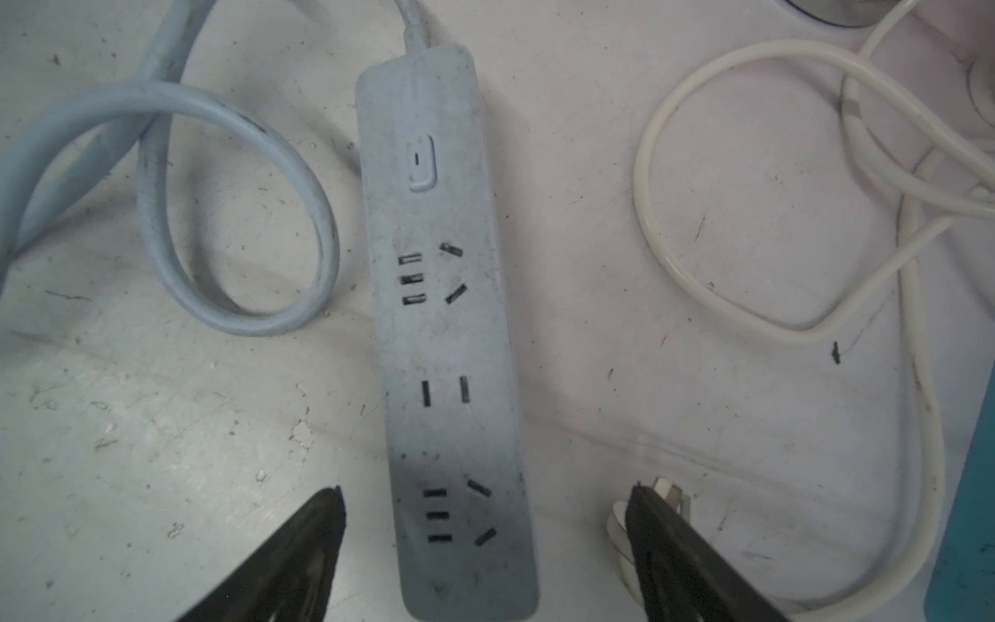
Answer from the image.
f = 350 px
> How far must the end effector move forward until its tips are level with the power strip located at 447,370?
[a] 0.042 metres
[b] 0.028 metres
[b] 0.028 metres
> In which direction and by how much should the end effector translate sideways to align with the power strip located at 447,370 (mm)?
Left: 12 millimetres
